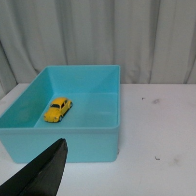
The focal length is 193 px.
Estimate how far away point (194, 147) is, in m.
0.449
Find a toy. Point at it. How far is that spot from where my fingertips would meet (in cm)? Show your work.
Where the fingertips would meet: at (141, 139), depth ≈ 10.2 cm
Toy: at (57, 109), depth ≈ 51.3 cm
Ahead = object depth - fingertip depth = 51.3 - 10.2 = 41.1 cm
Right of the fingertips ≈ -18.7 cm
Down from the fingertips ≈ 0.7 cm
Total distance = sqrt(ahead^2 + right^2 + down^2) = sqrt(41.1^2 + (-18.7)^2 + 0.7^2) = 45.2 cm
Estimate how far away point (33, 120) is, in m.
0.504
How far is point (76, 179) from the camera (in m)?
0.371
